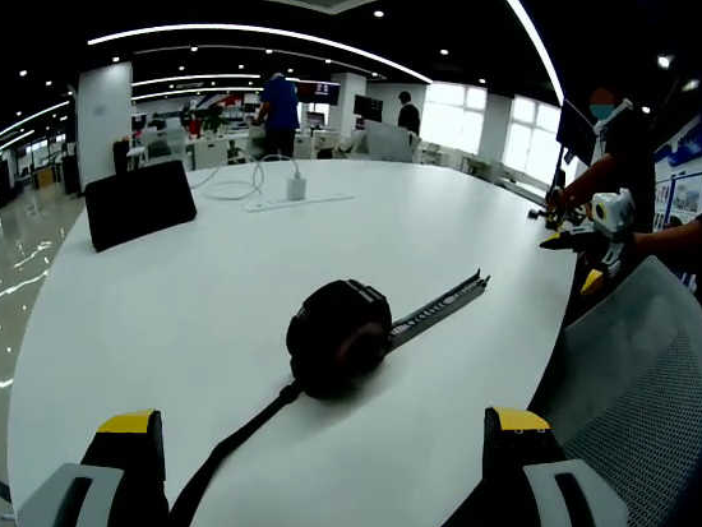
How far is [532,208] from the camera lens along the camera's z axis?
1.202 metres

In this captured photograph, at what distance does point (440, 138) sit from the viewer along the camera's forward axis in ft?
18.076

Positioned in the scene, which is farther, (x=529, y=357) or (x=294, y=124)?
(x=294, y=124)

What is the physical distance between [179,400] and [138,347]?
0.083m

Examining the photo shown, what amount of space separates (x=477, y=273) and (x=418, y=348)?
20.6 centimetres

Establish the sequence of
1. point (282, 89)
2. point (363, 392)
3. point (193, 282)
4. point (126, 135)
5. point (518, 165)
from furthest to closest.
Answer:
1. point (518, 165)
2. point (126, 135)
3. point (282, 89)
4. point (193, 282)
5. point (363, 392)

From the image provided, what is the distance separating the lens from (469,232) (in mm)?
606

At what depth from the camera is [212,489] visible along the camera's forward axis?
114mm

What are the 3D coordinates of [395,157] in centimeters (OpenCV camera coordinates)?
(33.6, -80.3, 193.5)

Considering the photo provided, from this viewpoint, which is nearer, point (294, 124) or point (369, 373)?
point (369, 373)

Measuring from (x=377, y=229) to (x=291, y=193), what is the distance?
0.237 metres

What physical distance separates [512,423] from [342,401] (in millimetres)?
149

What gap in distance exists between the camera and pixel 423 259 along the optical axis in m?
0.440

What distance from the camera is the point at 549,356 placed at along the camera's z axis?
0.877 feet

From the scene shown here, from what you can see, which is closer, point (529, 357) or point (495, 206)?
point (529, 357)

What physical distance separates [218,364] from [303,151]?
3.737 m

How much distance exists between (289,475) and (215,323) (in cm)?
17.1

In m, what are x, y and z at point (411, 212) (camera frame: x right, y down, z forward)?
(0.151, -0.128, 0.661)

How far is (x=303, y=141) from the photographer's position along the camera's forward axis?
3.466 m

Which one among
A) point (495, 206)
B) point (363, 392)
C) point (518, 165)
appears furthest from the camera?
point (518, 165)

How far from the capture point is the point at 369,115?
3.775m

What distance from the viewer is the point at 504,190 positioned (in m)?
1.493

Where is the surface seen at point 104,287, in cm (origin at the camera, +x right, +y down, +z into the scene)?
(-33.7, 2.6, 25.7)
